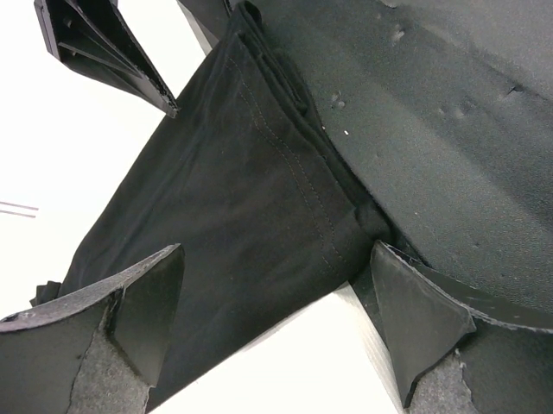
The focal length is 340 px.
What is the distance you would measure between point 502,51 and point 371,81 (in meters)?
0.050

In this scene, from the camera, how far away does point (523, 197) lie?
98 mm

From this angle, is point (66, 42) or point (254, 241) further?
point (66, 42)

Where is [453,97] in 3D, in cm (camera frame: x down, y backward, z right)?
(-4.0, -12.0, 6.2)

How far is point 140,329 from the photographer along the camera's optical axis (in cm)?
10.1

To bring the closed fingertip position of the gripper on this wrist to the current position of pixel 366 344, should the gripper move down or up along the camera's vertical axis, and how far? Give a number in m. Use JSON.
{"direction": "down", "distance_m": 0.033}

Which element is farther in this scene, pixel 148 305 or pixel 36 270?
pixel 36 270

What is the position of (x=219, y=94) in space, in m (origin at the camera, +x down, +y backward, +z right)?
(-0.074, -0.220, -0.040)

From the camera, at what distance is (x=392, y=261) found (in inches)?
4.77

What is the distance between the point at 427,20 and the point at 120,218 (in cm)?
30.4

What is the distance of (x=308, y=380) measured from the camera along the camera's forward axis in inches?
5.57

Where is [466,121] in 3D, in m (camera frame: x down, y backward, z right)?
(-0.030, -0.115, 0.063)

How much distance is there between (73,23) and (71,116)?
64.9 centimetres

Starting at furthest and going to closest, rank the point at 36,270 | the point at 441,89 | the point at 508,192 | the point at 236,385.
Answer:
1. the point at 36,270
2. the point at 236,385
3. the point at 441,89
4. the point at 508,192

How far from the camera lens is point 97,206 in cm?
43.6

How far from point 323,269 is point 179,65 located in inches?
11.00

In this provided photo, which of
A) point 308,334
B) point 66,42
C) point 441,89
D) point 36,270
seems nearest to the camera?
point 441,89

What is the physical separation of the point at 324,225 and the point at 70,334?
107 mm

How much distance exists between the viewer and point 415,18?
139 mm

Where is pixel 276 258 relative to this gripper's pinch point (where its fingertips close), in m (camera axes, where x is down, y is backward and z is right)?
(0.006, -0.017, -0.001)

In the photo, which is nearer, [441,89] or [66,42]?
[441,89]

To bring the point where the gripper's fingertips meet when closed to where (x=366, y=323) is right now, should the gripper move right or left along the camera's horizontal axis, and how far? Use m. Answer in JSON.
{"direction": "right", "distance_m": 0.034}

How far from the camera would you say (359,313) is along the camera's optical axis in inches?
5.19

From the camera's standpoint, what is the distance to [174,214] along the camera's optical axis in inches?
9.77

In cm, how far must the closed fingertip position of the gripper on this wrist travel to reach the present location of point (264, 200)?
3.9

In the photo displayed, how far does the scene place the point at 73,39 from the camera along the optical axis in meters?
0.204

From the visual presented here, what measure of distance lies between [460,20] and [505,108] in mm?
42
